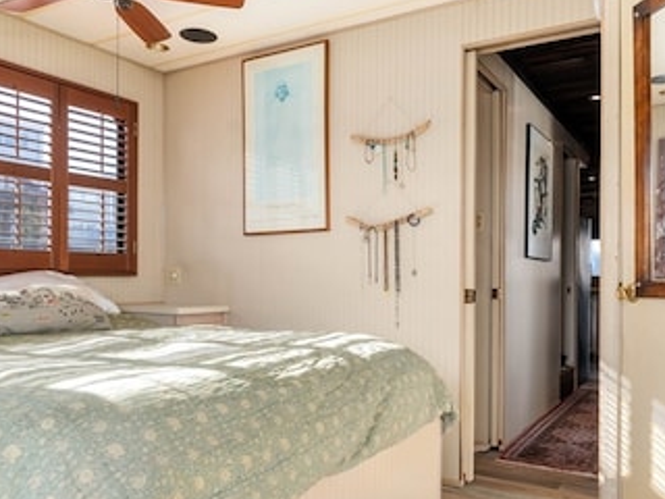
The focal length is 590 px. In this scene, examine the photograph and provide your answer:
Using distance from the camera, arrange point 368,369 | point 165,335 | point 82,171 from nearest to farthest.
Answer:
point 368,369 → point 165,335 → point 82,171

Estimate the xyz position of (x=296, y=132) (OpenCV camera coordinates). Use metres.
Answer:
(-0.22, -0.72, 3.76)

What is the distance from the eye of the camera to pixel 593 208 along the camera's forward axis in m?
8.50

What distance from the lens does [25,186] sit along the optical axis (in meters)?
3.56

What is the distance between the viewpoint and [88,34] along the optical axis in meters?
3.82

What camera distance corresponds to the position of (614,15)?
245 centimetres

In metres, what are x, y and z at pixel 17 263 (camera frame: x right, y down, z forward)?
(-1.80, 0.09, 3.49)

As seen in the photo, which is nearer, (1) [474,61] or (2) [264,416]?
(2) [264,416]

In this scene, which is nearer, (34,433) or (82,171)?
(34,433)

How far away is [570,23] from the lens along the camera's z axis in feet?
9.66

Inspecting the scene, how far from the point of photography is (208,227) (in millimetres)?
4162

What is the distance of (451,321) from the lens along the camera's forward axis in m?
3.16

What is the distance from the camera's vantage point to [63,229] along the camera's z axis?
12.2ft

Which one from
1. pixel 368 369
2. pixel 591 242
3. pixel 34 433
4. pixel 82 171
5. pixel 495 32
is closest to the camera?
pixel 34 433

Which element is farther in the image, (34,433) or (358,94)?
(358,94)

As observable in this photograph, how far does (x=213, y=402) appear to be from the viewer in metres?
1.44

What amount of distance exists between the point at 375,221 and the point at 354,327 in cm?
64

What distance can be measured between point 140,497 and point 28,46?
3.34 metres

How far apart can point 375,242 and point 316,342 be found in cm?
122

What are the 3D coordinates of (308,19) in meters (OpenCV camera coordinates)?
(-0.13, -1.31, 3.52)

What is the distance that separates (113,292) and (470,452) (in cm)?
254

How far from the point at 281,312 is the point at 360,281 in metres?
0.61

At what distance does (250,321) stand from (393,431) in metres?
1.96
